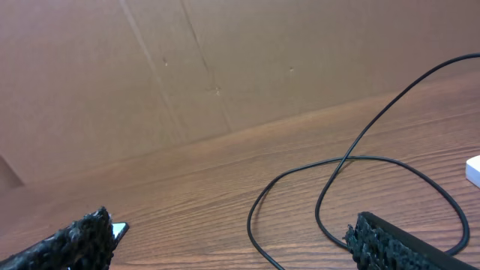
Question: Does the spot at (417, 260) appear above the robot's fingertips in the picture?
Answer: no

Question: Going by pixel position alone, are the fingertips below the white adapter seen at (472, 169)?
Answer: yes

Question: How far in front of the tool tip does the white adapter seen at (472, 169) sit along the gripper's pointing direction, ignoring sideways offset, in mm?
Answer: 167

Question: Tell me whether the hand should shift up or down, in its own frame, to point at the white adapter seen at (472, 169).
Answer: down

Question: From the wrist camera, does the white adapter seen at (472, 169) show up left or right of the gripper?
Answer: right

